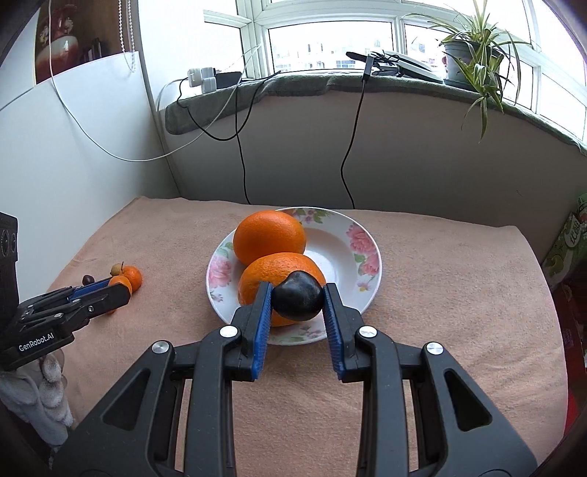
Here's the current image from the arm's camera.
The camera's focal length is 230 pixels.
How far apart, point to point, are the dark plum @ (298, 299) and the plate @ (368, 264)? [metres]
Estimated: 0.127 m.

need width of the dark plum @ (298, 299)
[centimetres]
I'd say 2.6 cm.

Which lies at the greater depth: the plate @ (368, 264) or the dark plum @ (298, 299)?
Probably the plate.

